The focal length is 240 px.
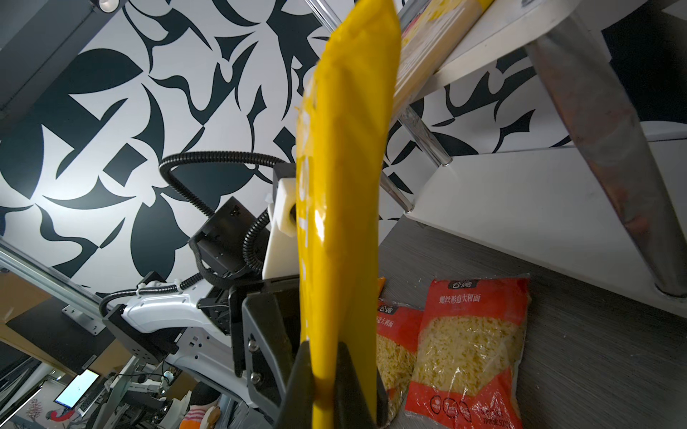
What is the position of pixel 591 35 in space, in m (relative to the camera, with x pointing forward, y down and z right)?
(0.145, -0.102, 0.158)

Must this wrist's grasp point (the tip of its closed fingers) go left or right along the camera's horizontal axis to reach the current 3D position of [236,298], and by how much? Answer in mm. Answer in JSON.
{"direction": "left", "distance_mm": 63}

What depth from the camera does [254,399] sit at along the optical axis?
0.15 meters

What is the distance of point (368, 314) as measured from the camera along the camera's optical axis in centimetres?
9.2

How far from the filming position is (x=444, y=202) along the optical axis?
0.57m

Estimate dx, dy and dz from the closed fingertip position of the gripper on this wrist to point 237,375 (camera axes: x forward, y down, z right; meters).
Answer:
(0.081, 0.058, -0.065)

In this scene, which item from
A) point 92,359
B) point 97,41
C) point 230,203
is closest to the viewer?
point 230,203

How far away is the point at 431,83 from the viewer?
226mm

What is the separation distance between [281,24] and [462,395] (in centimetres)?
90.5

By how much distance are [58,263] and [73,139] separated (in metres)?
0.31

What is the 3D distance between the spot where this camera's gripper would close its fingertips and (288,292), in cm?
7.5

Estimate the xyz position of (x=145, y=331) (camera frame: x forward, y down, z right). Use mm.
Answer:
(379, 170, -287)

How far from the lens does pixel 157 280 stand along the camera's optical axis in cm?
39.6

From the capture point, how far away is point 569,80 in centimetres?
16.0

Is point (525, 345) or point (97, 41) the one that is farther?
point (97, 41)

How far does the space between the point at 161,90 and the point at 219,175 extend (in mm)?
251

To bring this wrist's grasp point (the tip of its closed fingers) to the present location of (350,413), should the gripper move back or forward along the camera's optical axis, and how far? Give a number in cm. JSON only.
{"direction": "back", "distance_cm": 3.4}

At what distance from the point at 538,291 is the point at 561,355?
0.09m

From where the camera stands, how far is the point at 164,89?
65.3cm

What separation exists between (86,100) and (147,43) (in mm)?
206

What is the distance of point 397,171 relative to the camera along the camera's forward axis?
860 mm

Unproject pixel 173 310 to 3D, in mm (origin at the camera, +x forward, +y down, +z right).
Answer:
(332, 121, -213)

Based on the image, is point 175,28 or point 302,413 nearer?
point 302,413

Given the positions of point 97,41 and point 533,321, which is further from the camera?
point 97,41

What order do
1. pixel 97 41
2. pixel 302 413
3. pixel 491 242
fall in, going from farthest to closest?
pixel 97 41, pixel 491 242, pixel 302 413

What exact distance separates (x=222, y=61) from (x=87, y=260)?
63.8 centimetres

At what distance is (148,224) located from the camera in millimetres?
686
